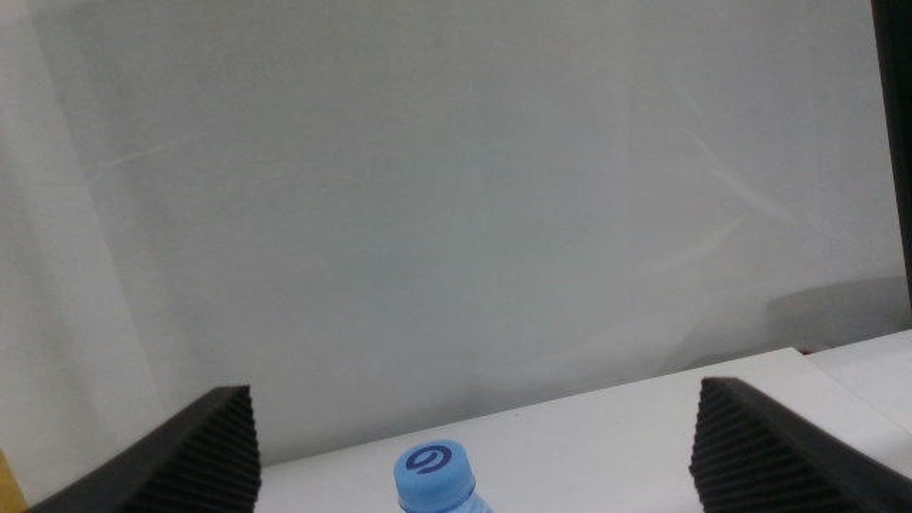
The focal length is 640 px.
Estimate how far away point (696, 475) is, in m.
0.121
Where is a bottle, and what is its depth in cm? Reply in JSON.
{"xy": [429, 462], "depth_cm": 27.3}
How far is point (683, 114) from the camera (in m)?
0.574
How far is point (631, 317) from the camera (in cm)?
62.1
